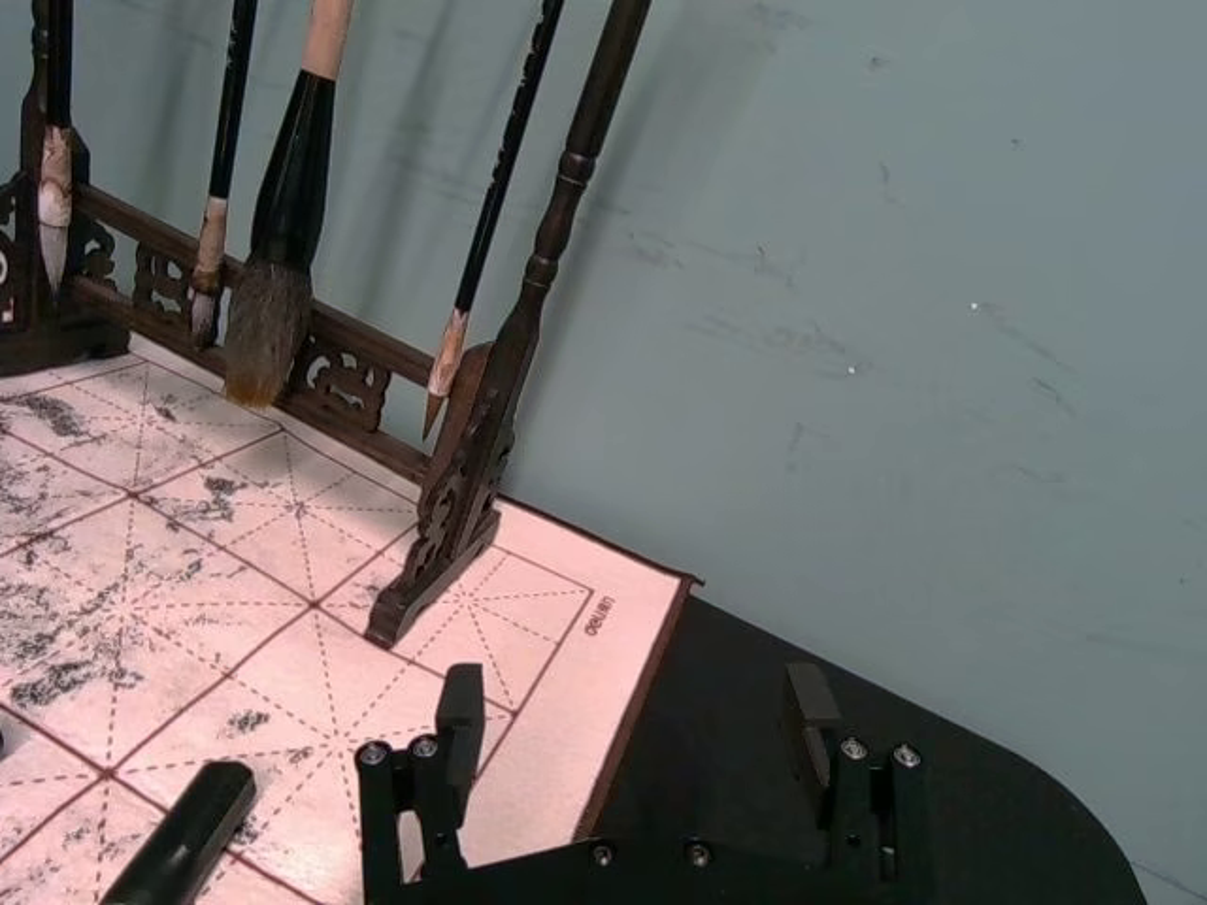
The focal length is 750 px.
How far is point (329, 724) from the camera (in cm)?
26.8
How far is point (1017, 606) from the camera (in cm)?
38.8
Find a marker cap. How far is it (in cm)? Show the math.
Pixel: (185, 839)
Opposite edges: (159, 824), (215, 866)
Apparent span = sqrt((215 - 159)^2 + (866 - 824)^2) = 70 px
Actual span: about 1.9 cm
Distance from the camera = focal length * actual span / apparent span = 750 * 1.9 / 70 = 20.4 cm
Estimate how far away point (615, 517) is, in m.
0.434
